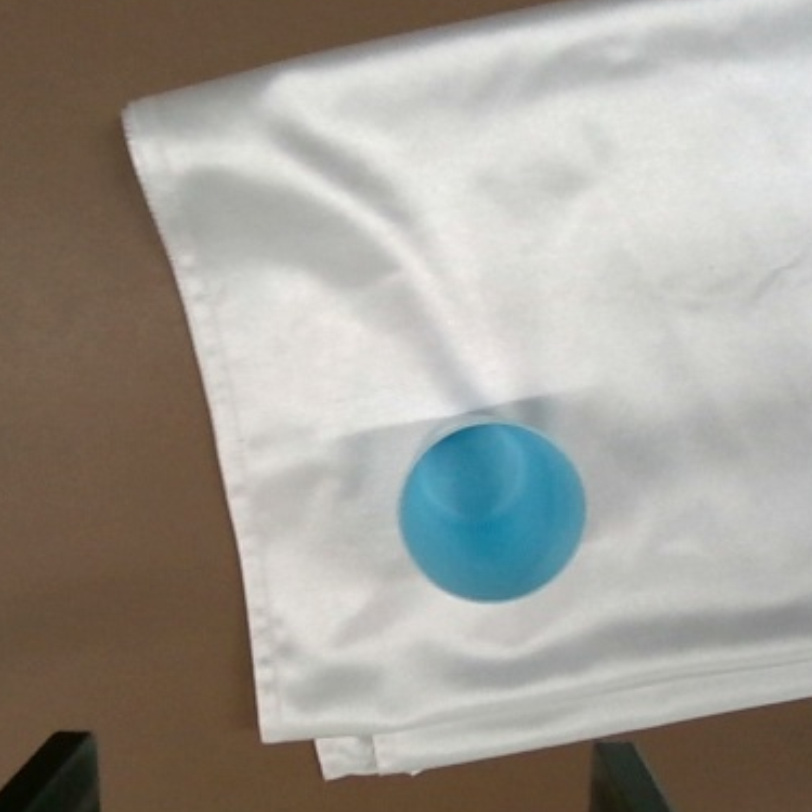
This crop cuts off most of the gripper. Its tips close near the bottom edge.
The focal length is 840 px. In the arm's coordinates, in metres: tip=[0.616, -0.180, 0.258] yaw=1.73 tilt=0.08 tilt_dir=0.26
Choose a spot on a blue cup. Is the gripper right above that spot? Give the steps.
Blue cup: pixel (492, 509)
Going straight down, the gripper lands at: (373, 501)
Gap right in the image: about 0.057 m
Gap up in the image: about -0.003 m
Image right, in the arm's axes = (cos(yaw), sin(yaw)) = (cos(1.73), sin(1.73)) = (-0.159, 0.987)
Image up, in the arm's axes = (-sin(yaw), cos(yaw)) = (-0.987, -0.159)
Move = gap right * image right + gap up * image up = 0.057 * (-0.159, 0.987) + (-0.003) * (-0.987, -0.159) = (-0.006, 0.057) m
Goal = tip + move = (0.616, -0.180) + (-0.006, 0.057) = (0.610, -0.123) m
Distance to move = sqrt((-0.006)^2 + 0.057^2) = 0.057 m
Lined up (within 0.02 m)? 0.057 >= 0.02, so no
